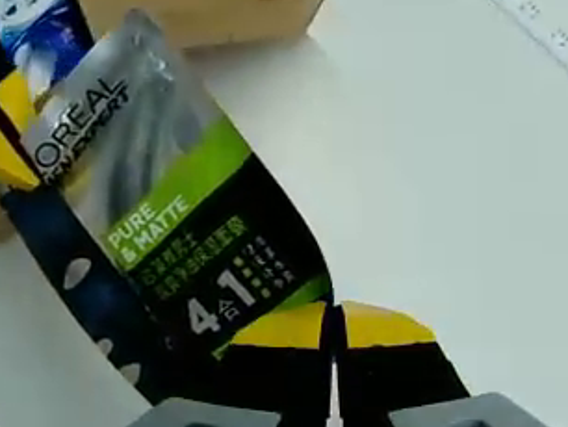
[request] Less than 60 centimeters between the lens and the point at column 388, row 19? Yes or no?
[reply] yes
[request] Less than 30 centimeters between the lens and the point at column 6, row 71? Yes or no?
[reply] yes
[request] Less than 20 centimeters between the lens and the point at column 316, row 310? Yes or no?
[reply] yes
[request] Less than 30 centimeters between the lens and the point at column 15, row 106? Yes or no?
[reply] yes
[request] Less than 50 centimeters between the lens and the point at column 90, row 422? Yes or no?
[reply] yes
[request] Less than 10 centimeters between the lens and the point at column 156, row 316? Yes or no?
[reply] no
